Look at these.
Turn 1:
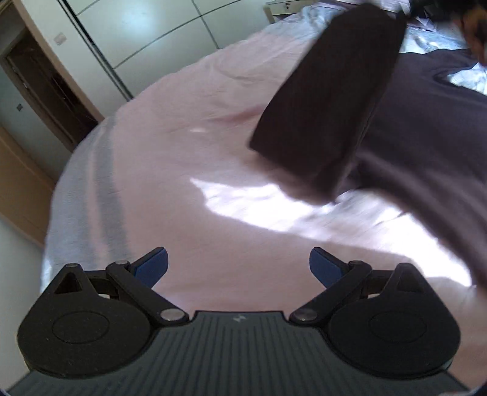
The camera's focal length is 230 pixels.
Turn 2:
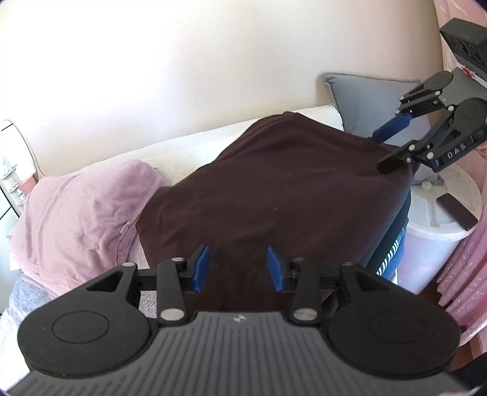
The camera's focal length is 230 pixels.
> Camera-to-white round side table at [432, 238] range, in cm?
48.0 centimeters
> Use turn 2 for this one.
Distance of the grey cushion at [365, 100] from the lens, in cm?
60.3 centimeters
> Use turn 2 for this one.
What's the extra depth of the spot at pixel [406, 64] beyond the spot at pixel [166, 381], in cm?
54.0 centimeters
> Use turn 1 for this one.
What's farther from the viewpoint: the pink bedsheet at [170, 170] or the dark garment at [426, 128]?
the pink bedsheet
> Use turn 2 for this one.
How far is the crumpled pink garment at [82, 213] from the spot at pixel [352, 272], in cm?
64.8 centimeters
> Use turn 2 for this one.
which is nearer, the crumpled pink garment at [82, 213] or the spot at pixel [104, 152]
the crumpled pink garment at [82, 213]
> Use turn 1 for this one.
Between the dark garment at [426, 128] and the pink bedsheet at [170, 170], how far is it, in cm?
49.3 centimeters
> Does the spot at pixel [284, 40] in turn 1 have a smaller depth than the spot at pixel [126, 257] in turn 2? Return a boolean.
false
